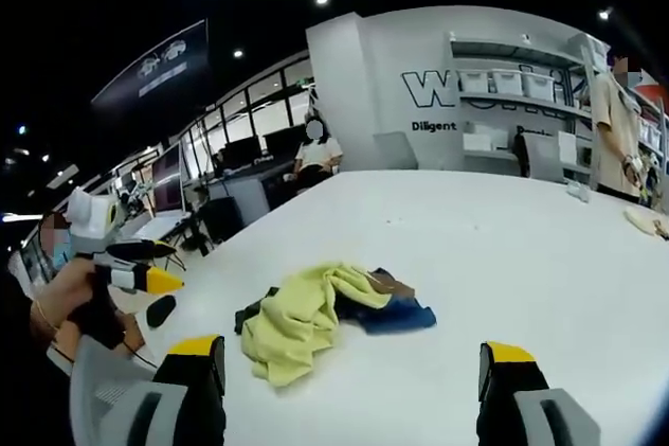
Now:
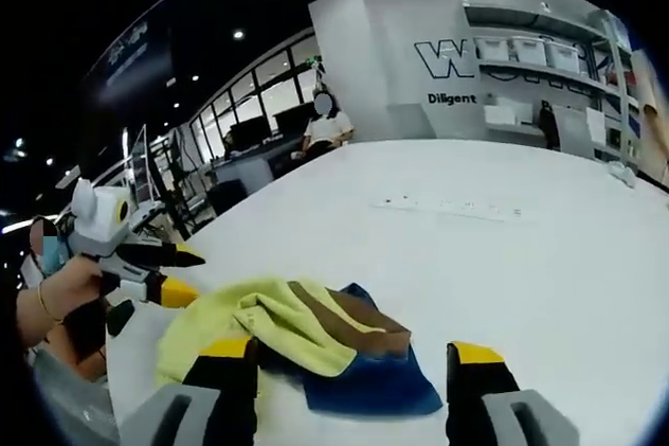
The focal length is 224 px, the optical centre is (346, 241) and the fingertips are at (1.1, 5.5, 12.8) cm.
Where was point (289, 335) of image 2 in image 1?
[355, 289]
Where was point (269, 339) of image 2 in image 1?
[346, 291]
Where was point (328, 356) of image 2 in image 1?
[377, 297]
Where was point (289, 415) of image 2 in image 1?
[353, 339]
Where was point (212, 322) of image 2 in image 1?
[305, 288]
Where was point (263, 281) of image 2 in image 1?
[333, 263]
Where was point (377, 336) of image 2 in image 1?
[398, 289]
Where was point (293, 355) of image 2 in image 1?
[359, 298]
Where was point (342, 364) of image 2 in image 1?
[385, 301]
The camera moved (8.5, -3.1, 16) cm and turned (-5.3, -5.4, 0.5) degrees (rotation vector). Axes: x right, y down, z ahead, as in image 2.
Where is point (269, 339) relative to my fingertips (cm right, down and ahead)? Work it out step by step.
Same point in image 1: (346, 291)
Lens distortion: too large to triangulate
Depth by eye ≈ 14.4 cm
Right of the camera ≈ -5.6 cm
Down from the camera ≈ 7.1 cm
From the fingertips = (right, down, depth) - fingertips = (-5.6, 7.1, 14.4) - (1.1, 5.5, 12.8) = (-6.7, 1.6, 1.6) cm
Would the fingertips close on that exact spot? no
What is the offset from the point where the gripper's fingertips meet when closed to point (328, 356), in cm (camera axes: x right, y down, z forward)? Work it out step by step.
Same point in image 1: (377, 297)
Lens distortion: too large to triangulate
Depth by eye ≈ 14.5 cm
Right of the camera ≈ -1.3 cm
Down from the camera ≈ 8.3 cm
From the fingertips = (right, down, depth) - fingertips = (-1.3, 8.3, 14.5) - (1.1, 5.5, 12.8) = (-2.4, 2.8, 1.7) cm
Would the fingertips close on that exact spot? no
